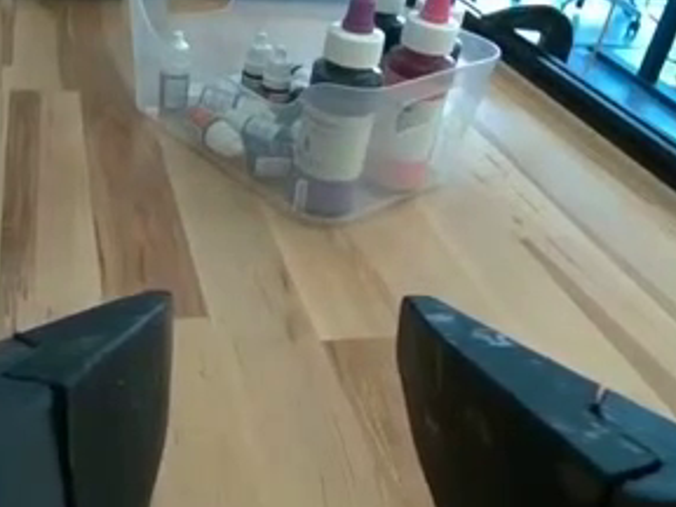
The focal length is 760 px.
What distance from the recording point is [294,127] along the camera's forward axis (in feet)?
1.307

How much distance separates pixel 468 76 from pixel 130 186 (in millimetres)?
189

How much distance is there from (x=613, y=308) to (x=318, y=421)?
6.77 inches

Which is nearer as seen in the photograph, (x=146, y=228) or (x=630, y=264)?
(x=146, y=228)

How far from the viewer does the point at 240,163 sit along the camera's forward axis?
1.378ft

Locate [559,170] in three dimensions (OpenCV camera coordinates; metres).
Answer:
(0.138, -0.054, 0.505)

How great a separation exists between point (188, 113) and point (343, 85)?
12.3cm

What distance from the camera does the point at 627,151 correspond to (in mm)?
548

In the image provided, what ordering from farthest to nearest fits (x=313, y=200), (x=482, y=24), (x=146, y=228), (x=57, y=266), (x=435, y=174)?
1. (x=482, y=24)
2. (x=435, y=174)
3. (x=313, y=200)
4. (x=146, y=228)
5. (x=57, y=266)

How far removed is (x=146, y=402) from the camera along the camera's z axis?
8.6 cm

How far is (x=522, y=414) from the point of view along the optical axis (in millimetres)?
75

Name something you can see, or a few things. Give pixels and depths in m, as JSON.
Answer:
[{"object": "tub", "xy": [257, 123], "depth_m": 0.415}]

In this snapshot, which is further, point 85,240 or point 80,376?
point 85,240

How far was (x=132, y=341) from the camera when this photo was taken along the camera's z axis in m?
0.086

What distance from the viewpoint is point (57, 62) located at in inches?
19.90

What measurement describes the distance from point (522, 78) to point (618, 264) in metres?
0.267

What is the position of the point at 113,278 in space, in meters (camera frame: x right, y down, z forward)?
(-0.099, 0.011, 0.325)

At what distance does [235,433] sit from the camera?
0.271m
